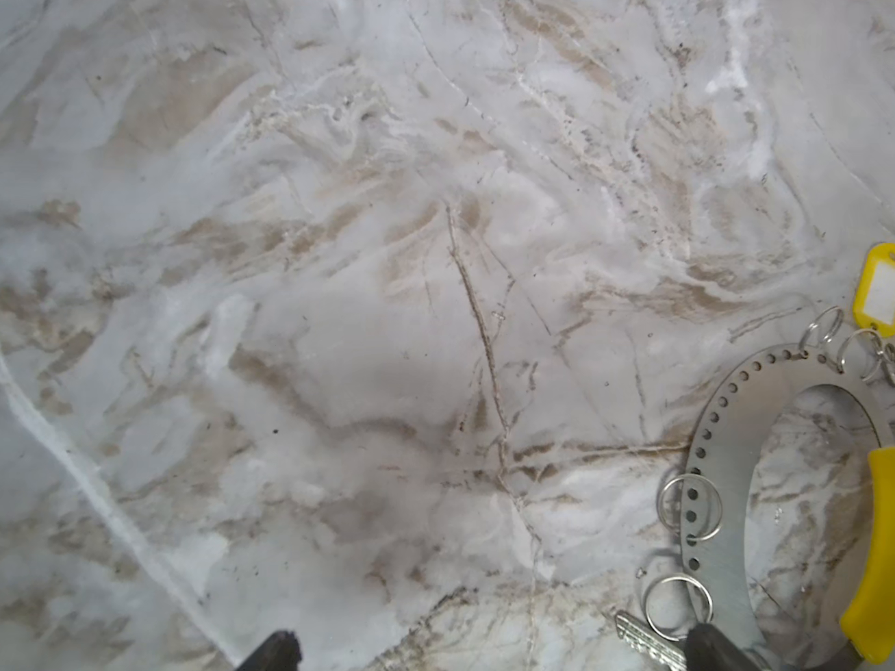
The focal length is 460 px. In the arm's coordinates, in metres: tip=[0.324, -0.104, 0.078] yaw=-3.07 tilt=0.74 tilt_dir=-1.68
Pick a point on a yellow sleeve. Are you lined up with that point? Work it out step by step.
Yellow sleeve: at (893, 539)
Where the gripper would land, going straight down: (449, 607)
Error right in the image ~ 0.173 m
Error up in the image ~ 0.021 m
Image right, in the arm's axes = (cos(yaw), sin(yaw)) = (cos(-3.07), sin(-3.07)) = (-0.997, -0.072)
Image up, in the arm's axes = (-sin(yaw), cos(yaw)) = (0.072, -0.997)
Move = error right * image right + error up * image up = 0.173 * (-0.997, -0.072) + 0.021 * (0.072, -0.997) = (-0.171, -0.033) m
Target = tip + move = (0.324, -0.104) + (-0.171, -0.033) = (0.153, -0.137) m
Length of the move = sqrt((-0.171)**2 + (-0.033)**2) = 0.174 m
Lined up (within 0.02 m)? 0.174 >= 0.02, so no
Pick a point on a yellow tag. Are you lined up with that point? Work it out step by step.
Yellow tag: at (885, 287)
Where the gripper would land, going straight down: (449, 607)
Error right in the image ~ 0.206 m
Error up in the image ~ 0.129 m
Image right, in the arm's axes = (cos(yaw), sin(yaw)) = (cos(-3.07), sin(-3.07)) = (-0.997, -0.072)
Image up, in the arm's axes = (-sin(yaw), cos(yaw)) = (0.072, -0.997)
Move = error right * image right + error up * image up = 0.206 * (-0.997, -0.072) + 0.129 * (0.072, -0.997) = (-0.196, -0.143) m
Target = tip + move = (0.324, -0.104) + (-0.196, -0.143) = (0.128, -0.247) m
Length of the move = sqrt((-0.196)**2 + (-0.143)**2) = 0.243 m
Lined up (within 0.02 m)? 0.243 >= 0.02, so no
